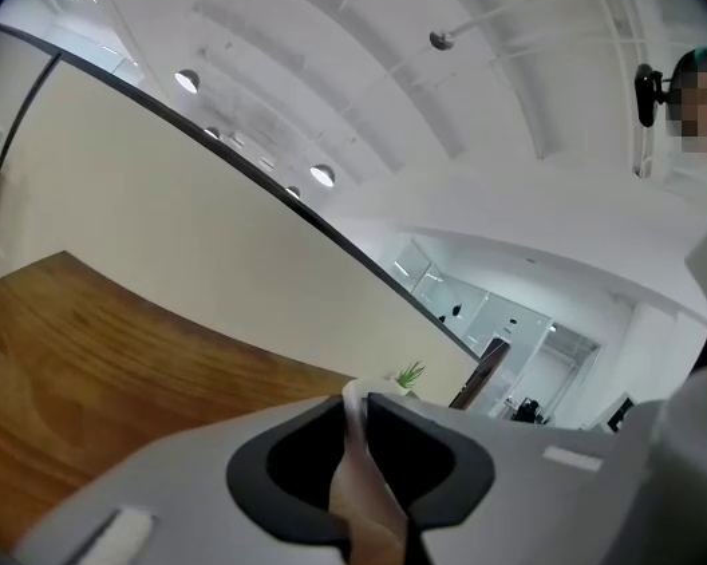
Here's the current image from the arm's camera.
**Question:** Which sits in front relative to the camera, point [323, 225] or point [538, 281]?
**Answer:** Point [323, 225]

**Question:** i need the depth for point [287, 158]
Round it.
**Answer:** 4.6 metres

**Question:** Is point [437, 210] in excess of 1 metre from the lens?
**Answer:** Yes

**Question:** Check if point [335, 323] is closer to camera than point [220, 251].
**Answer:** No

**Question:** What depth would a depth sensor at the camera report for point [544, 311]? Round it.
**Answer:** 2.5 metres

